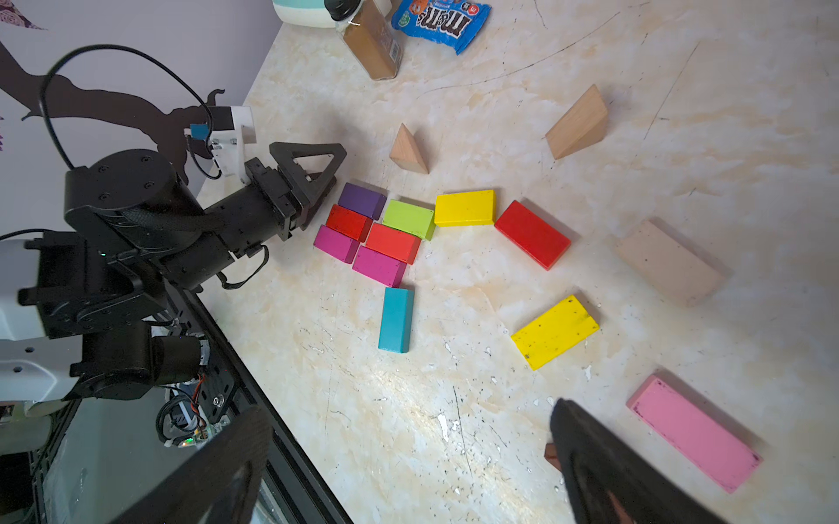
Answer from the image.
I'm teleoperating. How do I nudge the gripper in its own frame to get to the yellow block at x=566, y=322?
Right: 126 millimeters, down: 66 millimeters and forward: 128 millimeters.
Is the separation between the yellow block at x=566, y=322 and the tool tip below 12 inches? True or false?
True.
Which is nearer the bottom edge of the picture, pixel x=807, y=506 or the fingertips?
Pixel x=807, y=506.
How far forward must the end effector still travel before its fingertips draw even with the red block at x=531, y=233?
182 millimeters.
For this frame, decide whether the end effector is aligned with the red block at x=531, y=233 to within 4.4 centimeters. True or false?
False.
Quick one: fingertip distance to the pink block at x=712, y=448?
224 millimeters.
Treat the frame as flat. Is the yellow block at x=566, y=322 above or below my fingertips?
Above.
